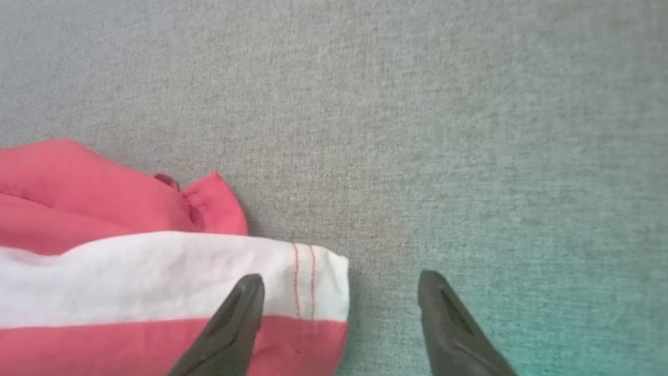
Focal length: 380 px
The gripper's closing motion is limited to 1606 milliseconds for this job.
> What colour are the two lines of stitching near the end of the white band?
Red
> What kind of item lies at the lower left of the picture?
A piece of fabric or clothing
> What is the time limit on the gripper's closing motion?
1606 milliseconds
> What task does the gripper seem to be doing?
Picking up or handling cloth
> Given 300 mm, is the point @ (32, 286) nearer the camera than that? Write 1 for yes and 0 for no.
1
